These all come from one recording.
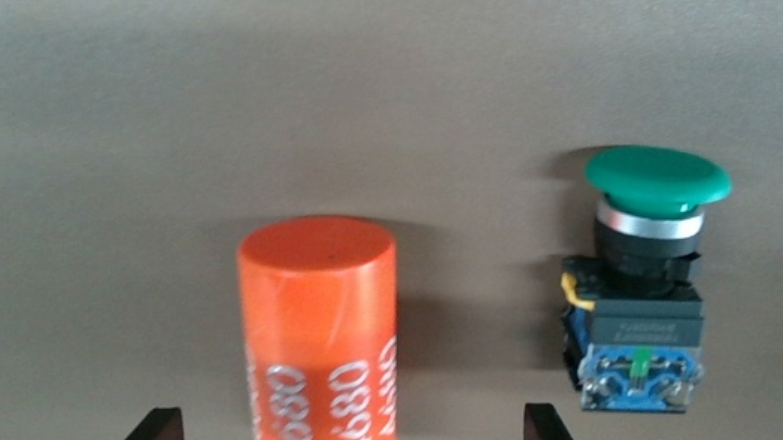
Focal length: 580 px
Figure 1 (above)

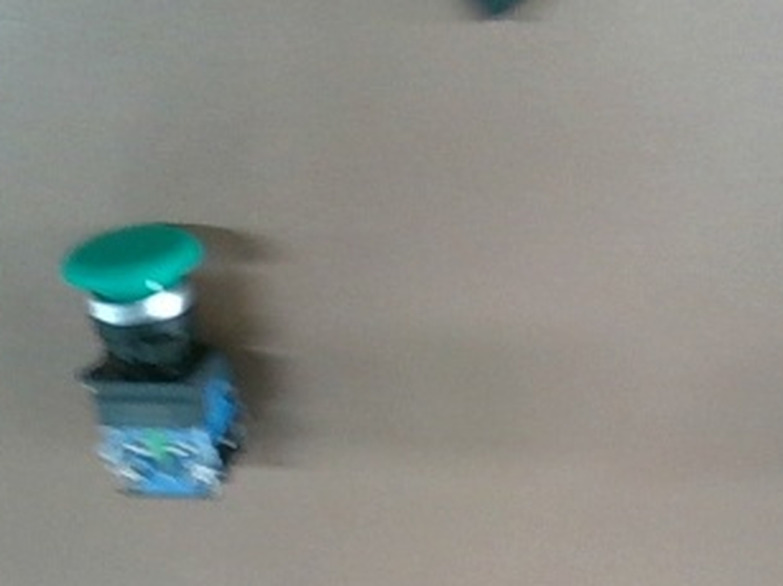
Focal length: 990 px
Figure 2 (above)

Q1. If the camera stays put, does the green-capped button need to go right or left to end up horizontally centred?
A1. right

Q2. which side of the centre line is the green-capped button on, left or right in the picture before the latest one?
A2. right

